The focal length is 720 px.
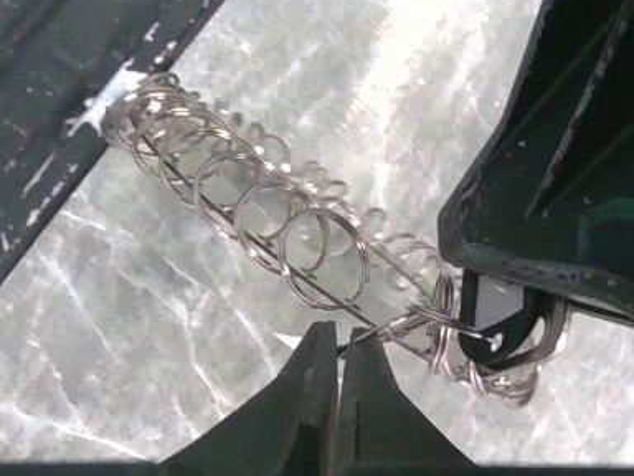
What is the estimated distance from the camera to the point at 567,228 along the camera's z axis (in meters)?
0.10

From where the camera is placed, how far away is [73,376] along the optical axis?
1.023 ft

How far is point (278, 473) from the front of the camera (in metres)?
0.07

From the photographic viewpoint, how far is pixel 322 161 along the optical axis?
1.000ft

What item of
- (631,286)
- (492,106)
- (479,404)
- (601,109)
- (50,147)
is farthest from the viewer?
(479,404)

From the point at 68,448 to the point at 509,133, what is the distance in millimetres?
264

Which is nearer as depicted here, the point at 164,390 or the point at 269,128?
the point at 269,128

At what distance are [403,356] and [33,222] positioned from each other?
16.9 cm

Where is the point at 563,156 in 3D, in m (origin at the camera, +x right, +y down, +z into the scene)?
(0.036, -0.012, 0.102)

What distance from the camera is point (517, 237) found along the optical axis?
115 mm

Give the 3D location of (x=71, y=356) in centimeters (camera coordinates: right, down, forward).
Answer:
(-10.3, 5.0, 31.0)

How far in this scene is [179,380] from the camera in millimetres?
319

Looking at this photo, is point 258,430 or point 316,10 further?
point 316,10

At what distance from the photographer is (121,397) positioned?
317 mm

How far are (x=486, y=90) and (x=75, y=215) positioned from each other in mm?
179

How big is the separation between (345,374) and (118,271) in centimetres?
21.0

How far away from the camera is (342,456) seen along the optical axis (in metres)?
0.08

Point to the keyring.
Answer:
(251, 199)
